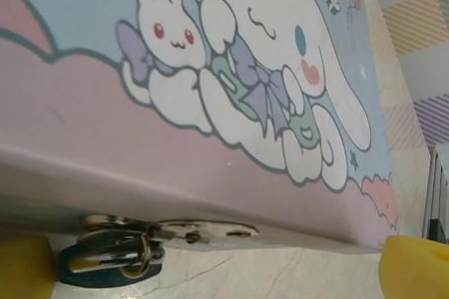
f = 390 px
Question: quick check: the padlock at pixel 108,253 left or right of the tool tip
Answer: left

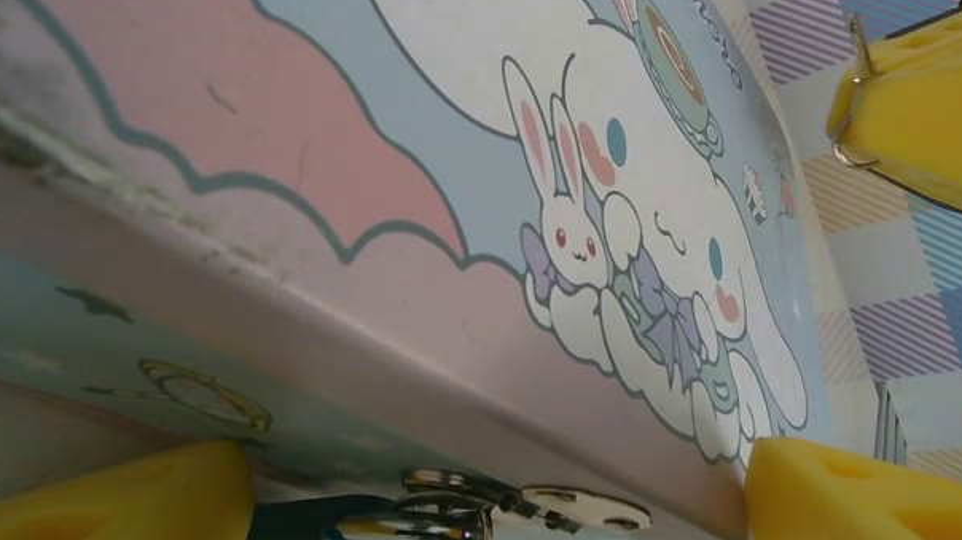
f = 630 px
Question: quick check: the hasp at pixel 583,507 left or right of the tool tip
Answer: right

